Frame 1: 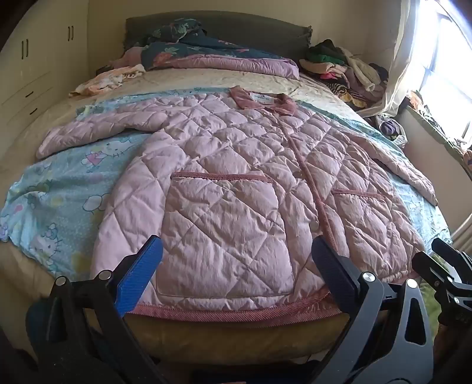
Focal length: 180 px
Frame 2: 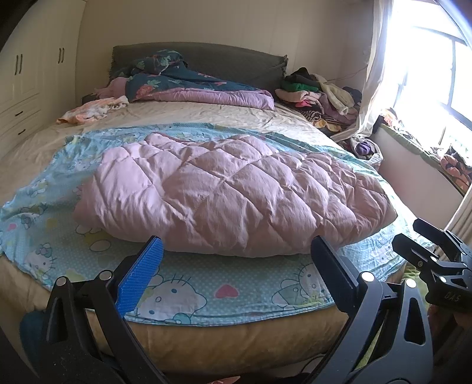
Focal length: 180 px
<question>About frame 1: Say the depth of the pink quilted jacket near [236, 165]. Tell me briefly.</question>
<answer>Somewhere near 0.278 meters.</answer>
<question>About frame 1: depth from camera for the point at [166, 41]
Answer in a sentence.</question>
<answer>Its depth is about 1.029 meters.</answer>
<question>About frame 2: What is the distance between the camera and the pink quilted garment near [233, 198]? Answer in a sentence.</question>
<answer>Its depth is about 0.220 meters.</answer>
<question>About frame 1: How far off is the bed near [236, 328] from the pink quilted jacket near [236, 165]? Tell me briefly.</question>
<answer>Just about 0.223 meters.</answer>
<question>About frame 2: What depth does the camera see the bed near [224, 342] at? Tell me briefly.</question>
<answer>Looks like 0.165 meters.</answer>
